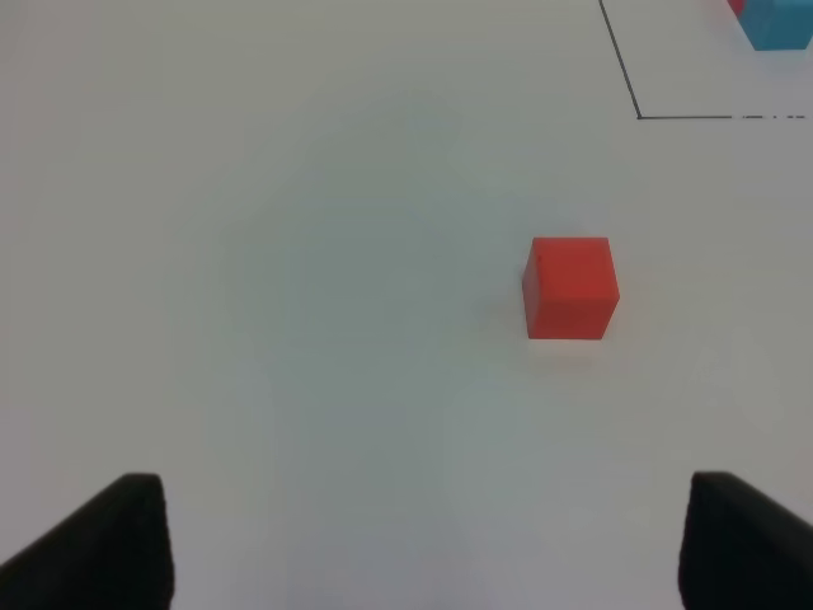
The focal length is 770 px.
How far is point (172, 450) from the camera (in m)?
0.365
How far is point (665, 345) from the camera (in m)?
0.421
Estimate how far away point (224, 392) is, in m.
0.384
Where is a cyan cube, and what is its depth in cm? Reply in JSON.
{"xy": [775, 24], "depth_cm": 56.3}
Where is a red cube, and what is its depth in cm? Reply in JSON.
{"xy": [568, 280], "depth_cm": 38.9}
